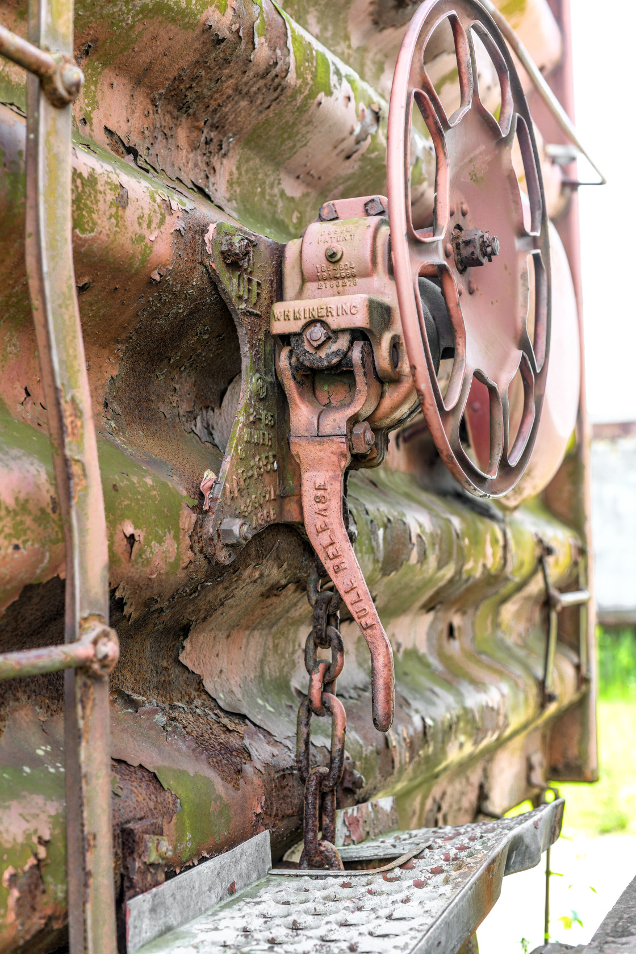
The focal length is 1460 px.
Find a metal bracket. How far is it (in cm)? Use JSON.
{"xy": [258, 405], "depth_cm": 148.5}
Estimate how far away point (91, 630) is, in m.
1.172
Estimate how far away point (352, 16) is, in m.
1.828
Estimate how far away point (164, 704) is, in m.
1.445
